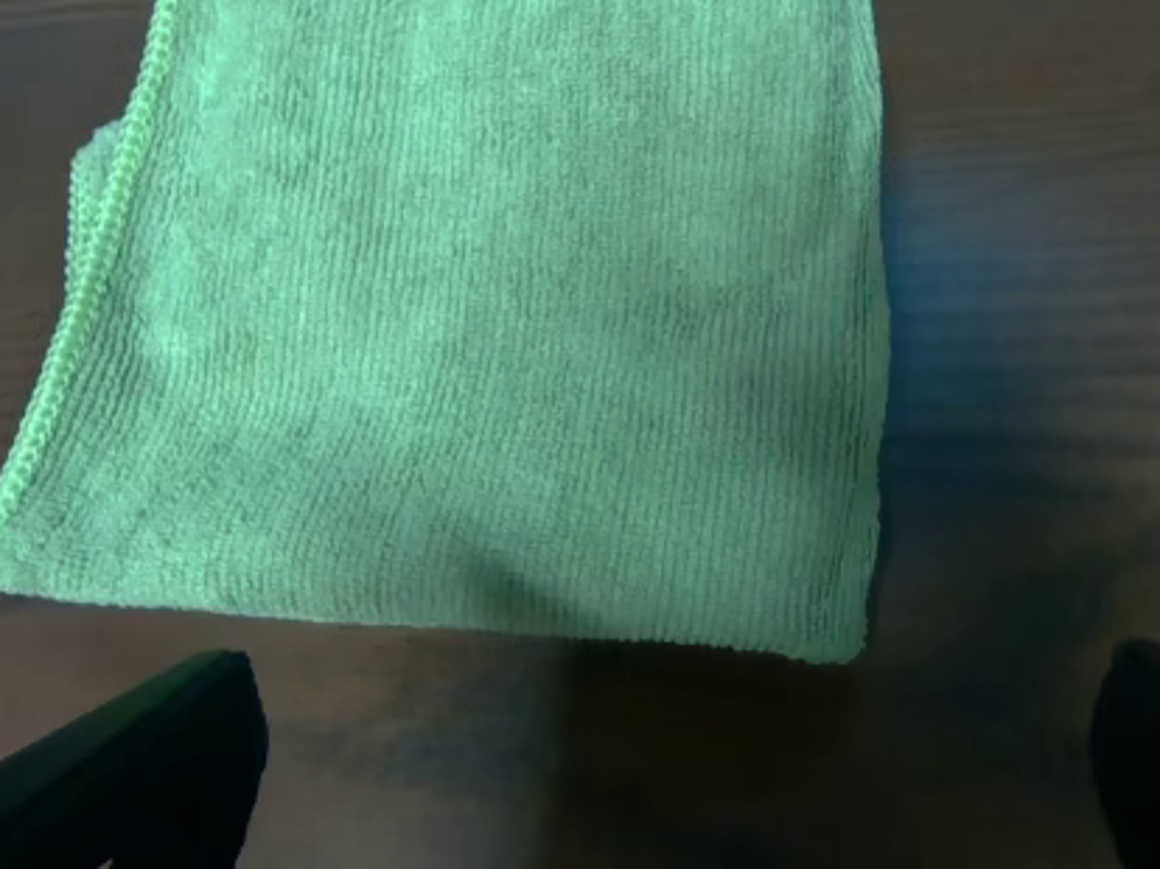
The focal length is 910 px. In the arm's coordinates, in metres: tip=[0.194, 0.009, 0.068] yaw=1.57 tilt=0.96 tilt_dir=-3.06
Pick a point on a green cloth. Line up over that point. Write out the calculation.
Green cloth: pixel (469, 363)
Where the gripper would land: (708, 763)
Gap right in the image ≈ -0.036 m
Gap up in the image ≈ 0.060 m
Image right, in the arm's axes = (cos(yaw), sin(yaw)) = (cos(1.57), sin(1.57)) = (0.001, 1.000)
Image up, in the arm's axes = (-sin(yaw), cos(yaw)) = (-1.000, 0.001)
Move = gap right × image right + gap up × image up = -0.036 × (0.001, 1.000) + 0.060 × (-1.000, 0.001) = (-0.060, -0.036) m
Target = tip + move = (0.194, 0.009) + (-0.060, -0.036) = (0.134, -0.027) m
Distance to move = √((-0.060)² + (-0.036)²) = 0.070 m
Lined up before moving (within 0.02 m)? 0.070 ≥ 0.02, so no
